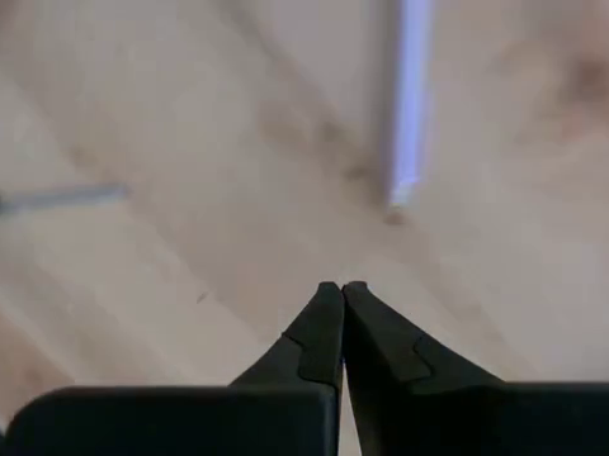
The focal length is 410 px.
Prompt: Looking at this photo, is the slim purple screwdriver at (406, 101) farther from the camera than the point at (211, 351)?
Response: No

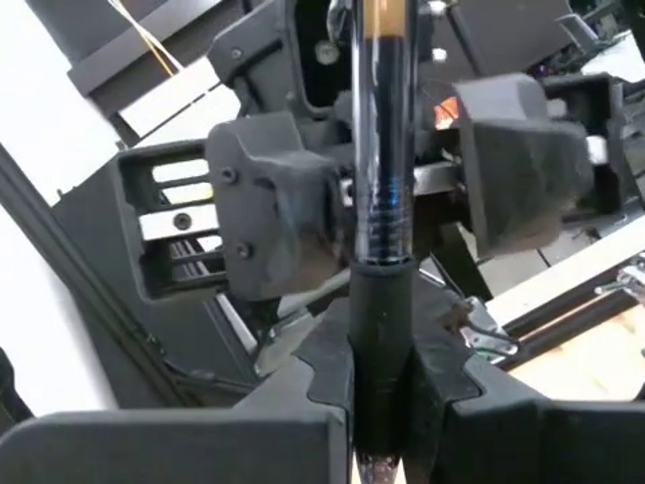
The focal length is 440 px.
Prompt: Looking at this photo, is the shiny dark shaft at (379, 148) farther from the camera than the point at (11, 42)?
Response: No

